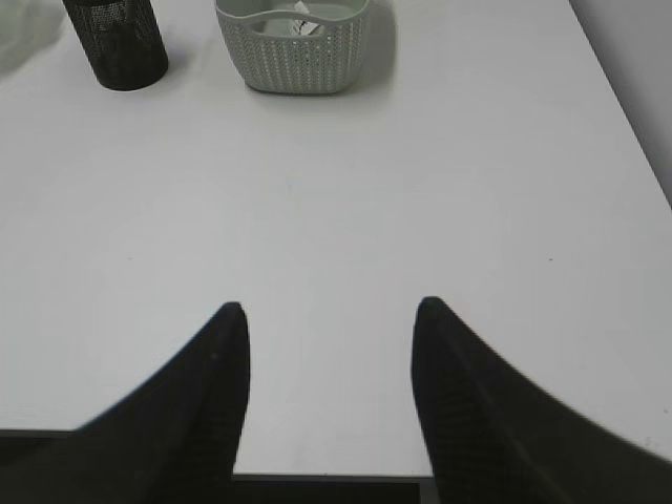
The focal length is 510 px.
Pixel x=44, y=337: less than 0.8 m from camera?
Yes
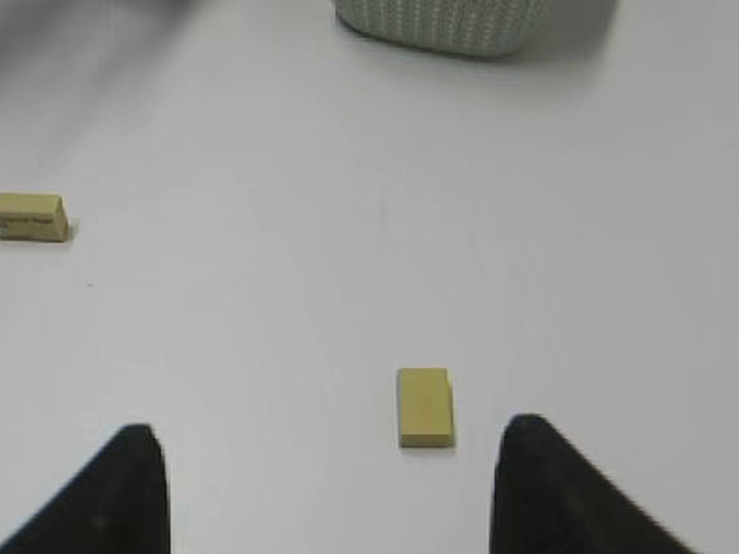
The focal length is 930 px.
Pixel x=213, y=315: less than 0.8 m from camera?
Yes
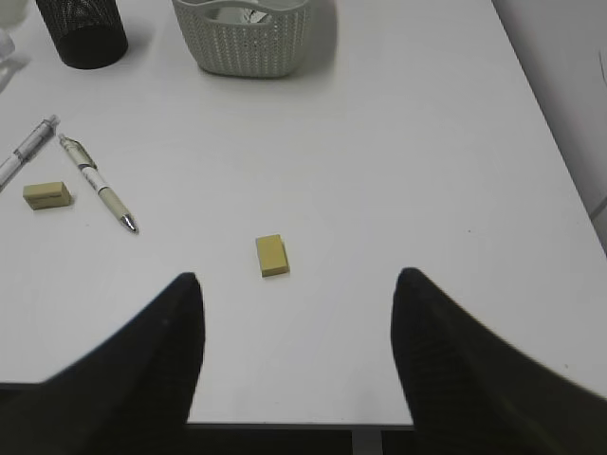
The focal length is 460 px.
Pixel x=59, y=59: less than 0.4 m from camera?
No
